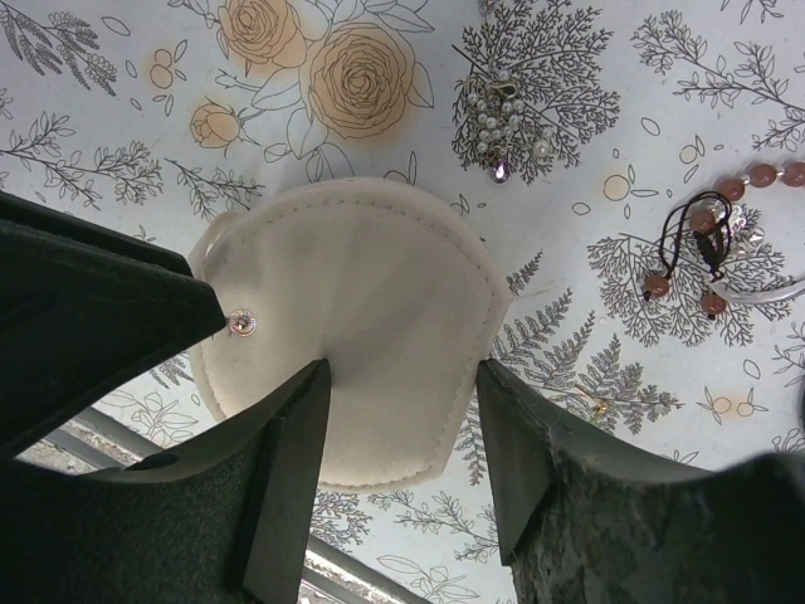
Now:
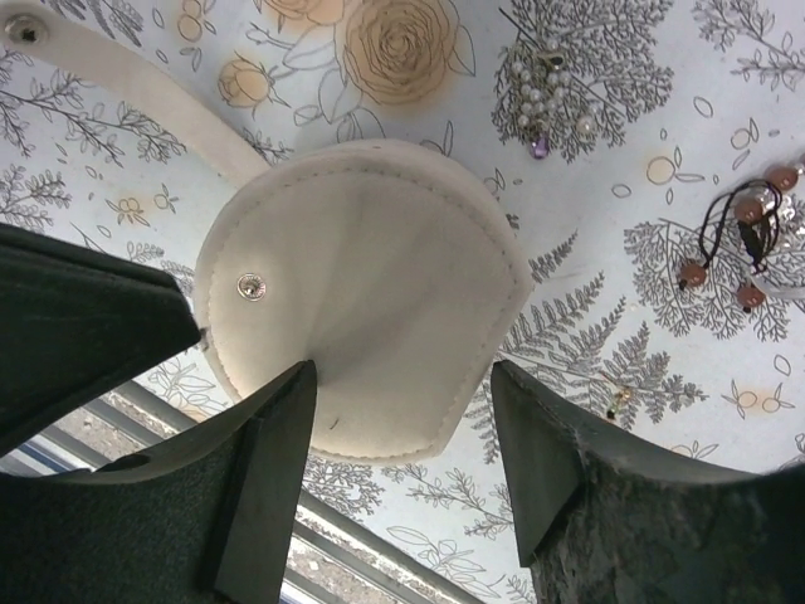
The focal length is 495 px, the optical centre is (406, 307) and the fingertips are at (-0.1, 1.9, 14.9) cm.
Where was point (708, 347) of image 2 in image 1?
[679, 356]
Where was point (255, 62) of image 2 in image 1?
[225, 105]
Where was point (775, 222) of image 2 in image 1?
[727, 231]
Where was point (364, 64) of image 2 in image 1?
[328, 102]
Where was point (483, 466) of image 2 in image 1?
[469, 487]
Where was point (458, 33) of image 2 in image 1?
[415, 69]
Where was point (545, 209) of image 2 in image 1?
[509, 230]
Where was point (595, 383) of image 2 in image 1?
[572, 397]
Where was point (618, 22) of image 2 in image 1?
[563, 52]
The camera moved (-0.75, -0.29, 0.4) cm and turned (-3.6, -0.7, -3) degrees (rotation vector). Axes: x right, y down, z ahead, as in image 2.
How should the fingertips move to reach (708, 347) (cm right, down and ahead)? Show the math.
Match in image 1: (679, 356)
Lens distortion: small
With the camera's turn undone = (679, 356) rotated by (3.6, 0.7, 3) degrees = (683, 339)
Shift in x = 683 - 708 = -25 px
Pixels from centre = 683 - 406 = 277 px
Depth = (focal length * move right - pixels from centre * move ahead) / shift = (495 * (-0.75) - 277 * 0.4) / (-25) = (-371.25 - 110.8) / (-25) = -482.05 / (-25) = 19.3 cm
Right of the camera = (x - centre x) * depth / focal length = (708 - 406) * 19.3 / 495 = 11.8 cm
Down from the camera = (y - centre y) * depth / focal length = (347 - 307) * 19.3 / 495 = 1.6 cm
From the fingertips = (right, down, depth) - fingertips = (11.8, 1.6, 19.3) - (-0.1, 1.9, 14.9) = (11.9, -0.3, 4.4) cm
Between the fingers? no
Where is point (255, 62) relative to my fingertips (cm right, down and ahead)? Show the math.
Match in image 1: (225, 105)
Lens distortion: small, but the parallax is too slight for a reliable depth
Estimated depth ≈ 17.3 cm
Right of the camera = (x - centre x) * depth / focal length = (255 - 406) * 17.3 / 495 = -5.3 cm
Down from the camera = (y - centre y) * depth / focal length = (62 - 307) * 17.3 / 495 = -8.6 cm
From the fingertips = (right, down, depth) - fingertips = (-5.3, -8.6, 17.3) - (-0.1, 1.9, 14.9) = (-5.2, -10.5, 2.4) cm
Between the fingers? no
